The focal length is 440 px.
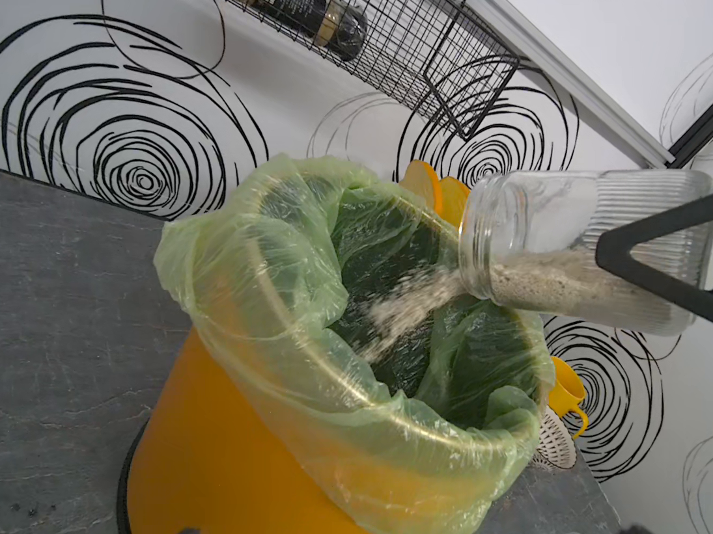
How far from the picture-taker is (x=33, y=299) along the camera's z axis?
0.45 metres

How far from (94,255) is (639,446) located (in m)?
0.85

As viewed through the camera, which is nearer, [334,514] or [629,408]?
[334,514]

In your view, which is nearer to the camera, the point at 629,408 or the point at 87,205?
the point at 87,205

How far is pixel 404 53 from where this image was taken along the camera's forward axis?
54.9 cm

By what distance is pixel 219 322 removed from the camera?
21.3 centimetres

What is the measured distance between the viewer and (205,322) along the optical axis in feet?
0.72

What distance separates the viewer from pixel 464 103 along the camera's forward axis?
639mm

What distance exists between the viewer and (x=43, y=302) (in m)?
0.45

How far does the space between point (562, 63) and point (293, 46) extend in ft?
1.16

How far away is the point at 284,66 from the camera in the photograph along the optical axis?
22.56 inches

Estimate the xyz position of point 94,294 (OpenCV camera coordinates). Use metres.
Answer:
(-0.263, 0.029, 0.482)

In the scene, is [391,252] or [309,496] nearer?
[309,496]

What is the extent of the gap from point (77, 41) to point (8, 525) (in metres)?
0.44

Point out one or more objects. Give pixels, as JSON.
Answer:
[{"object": "clear ribbed jar", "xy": [579, 239]}]

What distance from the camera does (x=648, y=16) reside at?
0.59 metres

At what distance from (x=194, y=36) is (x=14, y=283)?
30.5 centimetres

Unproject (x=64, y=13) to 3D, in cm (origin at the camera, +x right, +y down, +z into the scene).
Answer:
(-29.3, -24.1, 50.5)
